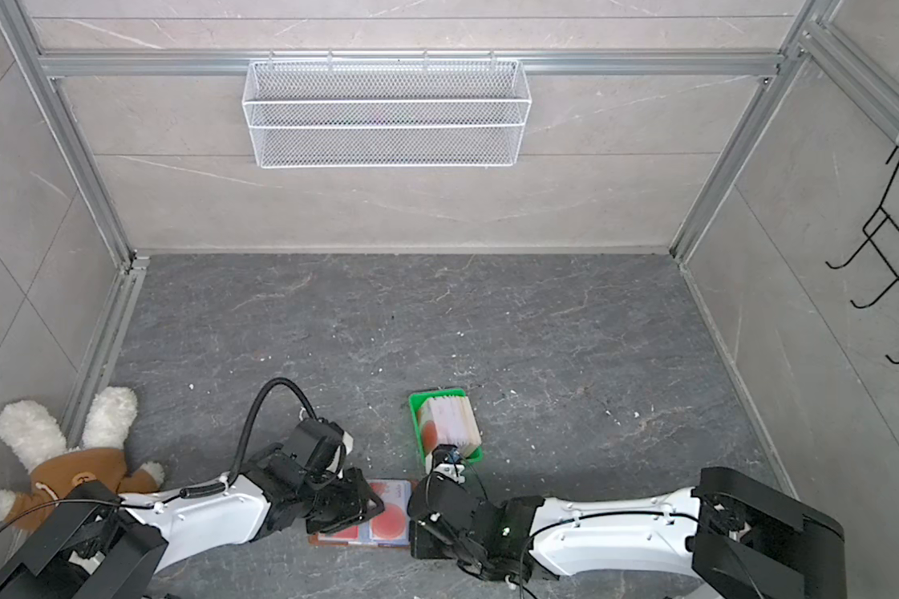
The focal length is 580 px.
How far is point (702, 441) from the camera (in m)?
0.963
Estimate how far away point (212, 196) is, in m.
1.156
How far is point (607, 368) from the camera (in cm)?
105.3
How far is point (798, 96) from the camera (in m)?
0.957
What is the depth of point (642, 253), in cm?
125.4
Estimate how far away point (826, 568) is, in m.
0.451
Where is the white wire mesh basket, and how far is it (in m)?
(291, 124), 0.956 m
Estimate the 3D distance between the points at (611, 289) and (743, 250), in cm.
23.7
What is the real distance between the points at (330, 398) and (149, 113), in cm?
58.7
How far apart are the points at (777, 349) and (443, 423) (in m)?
0.592
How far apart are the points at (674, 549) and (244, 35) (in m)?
0.881
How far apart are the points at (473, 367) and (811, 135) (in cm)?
64.8
